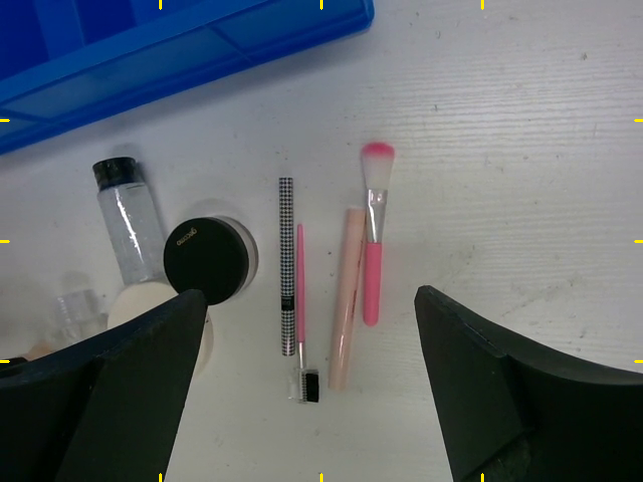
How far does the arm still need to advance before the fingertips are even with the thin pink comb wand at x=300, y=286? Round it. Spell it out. eight centimetres
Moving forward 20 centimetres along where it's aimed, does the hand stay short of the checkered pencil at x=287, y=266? no
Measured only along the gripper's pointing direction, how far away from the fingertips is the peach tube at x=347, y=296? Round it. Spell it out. seven centimetres
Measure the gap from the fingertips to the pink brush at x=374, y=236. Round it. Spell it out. thirteen centimetres
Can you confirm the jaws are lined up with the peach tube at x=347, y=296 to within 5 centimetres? no
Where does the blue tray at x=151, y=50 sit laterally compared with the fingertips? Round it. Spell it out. left by nine centimetres
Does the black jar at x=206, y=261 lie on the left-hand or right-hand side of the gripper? left
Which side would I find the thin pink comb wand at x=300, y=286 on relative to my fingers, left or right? left
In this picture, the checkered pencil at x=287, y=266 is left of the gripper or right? left
